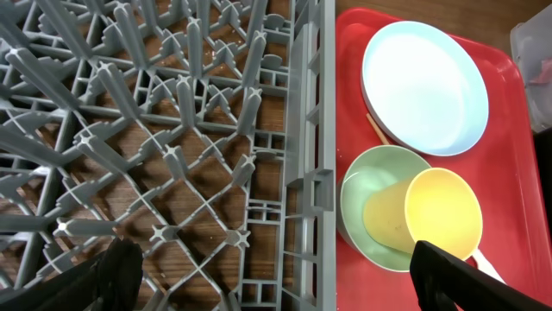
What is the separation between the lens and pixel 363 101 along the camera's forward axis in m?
0.341

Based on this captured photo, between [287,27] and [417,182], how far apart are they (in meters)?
0.223

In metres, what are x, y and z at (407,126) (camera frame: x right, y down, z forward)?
(0.161, -0.037, 0.344)

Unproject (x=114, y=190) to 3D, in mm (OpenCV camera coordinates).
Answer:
(-147, 31, 251)

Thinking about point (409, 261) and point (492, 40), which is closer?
point (409, 261)

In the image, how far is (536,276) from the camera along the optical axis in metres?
0.336

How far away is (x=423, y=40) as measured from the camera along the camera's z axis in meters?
0.376

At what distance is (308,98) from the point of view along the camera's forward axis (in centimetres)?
25.2

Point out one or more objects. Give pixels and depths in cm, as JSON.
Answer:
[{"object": "bowl", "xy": [362, 187], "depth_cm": 31.0}, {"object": "yellow cup", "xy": [444, 215], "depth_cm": 25.5}, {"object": "plate", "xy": [423, 86], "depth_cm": 36.7}]

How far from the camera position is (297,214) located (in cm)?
25.4

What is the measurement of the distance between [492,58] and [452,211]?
0.301 metres

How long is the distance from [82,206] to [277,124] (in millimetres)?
198

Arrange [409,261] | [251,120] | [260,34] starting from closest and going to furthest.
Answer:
[260,34] < [251,120] < [409,261]

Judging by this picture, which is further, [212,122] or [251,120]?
[212,122]

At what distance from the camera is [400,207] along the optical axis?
226 millimetres

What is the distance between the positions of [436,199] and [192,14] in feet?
1.037

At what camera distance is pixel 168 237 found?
23.8cm

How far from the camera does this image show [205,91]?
280mm
